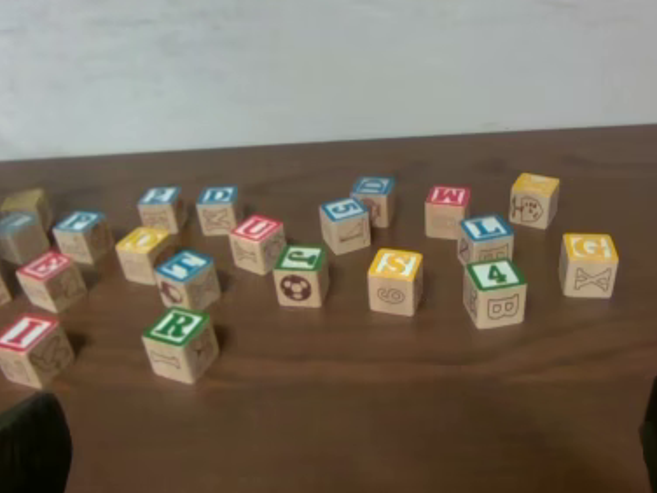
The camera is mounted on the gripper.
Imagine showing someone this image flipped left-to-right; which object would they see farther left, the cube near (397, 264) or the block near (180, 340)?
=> The cube
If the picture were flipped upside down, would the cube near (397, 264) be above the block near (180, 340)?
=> No
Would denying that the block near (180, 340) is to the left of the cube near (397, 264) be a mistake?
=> Yes
